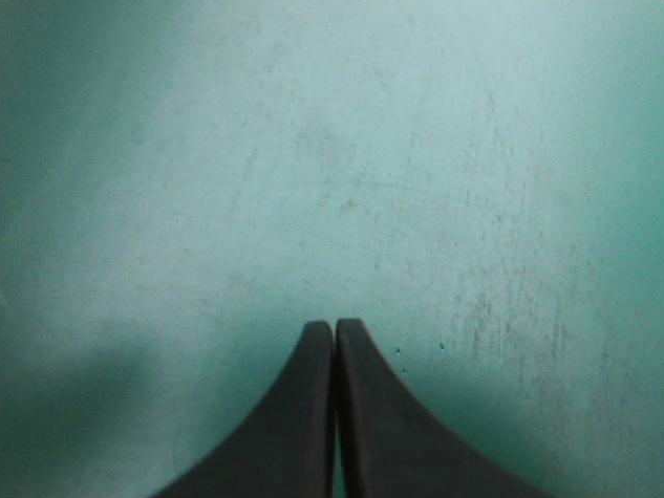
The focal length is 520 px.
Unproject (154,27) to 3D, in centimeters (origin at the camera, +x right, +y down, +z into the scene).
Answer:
(-8.1, -10.2, 23.5)

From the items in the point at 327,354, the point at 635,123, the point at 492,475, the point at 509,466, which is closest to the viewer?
the point at 492,475

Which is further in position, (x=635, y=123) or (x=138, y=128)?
(x=635, y=123)

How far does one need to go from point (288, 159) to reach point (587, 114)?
28.9cm

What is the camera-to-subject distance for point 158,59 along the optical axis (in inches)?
9.17

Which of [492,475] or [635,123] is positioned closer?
[492,475]

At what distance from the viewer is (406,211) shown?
29.7 centimetres

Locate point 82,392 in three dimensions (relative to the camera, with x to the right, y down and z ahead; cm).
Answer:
(-9.1, 5.2, 19.4)

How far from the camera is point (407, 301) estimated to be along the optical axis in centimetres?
28.5

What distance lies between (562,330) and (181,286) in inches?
10.04

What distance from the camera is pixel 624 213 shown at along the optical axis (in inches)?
16.62

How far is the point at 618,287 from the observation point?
39.6 cm

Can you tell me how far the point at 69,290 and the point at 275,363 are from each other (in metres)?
0.090

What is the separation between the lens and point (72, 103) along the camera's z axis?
20.9 centimetres

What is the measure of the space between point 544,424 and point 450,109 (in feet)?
0.668

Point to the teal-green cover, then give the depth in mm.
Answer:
(416, 155), 310 mm

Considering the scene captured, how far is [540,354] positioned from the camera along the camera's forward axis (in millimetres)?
334

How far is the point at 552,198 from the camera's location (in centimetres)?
37.4
